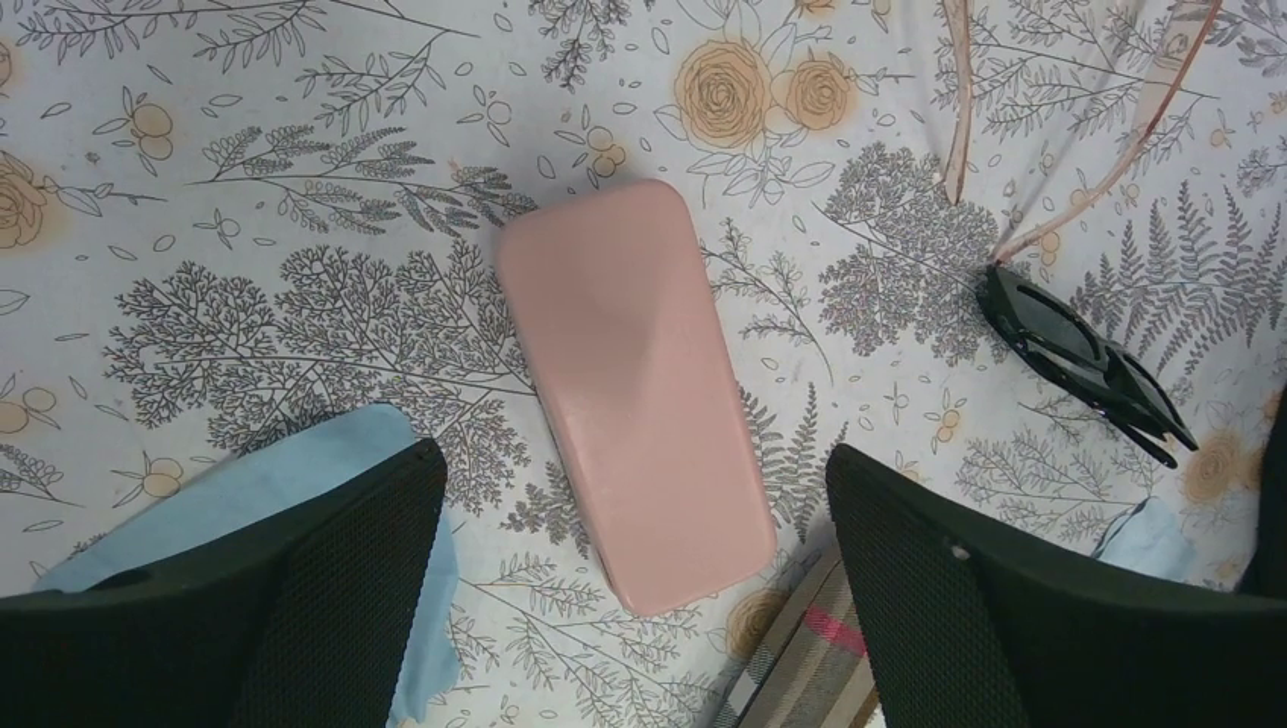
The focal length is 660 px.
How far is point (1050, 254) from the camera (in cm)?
30.9
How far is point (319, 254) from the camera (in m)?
0.22
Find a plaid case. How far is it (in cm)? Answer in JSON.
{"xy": [802, 686], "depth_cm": 28.6}
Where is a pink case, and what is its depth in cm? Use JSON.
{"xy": [601, 272], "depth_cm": 22.0}
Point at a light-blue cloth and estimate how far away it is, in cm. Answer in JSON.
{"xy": [328, 454], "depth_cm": 23.2}
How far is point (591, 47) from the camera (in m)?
0.23
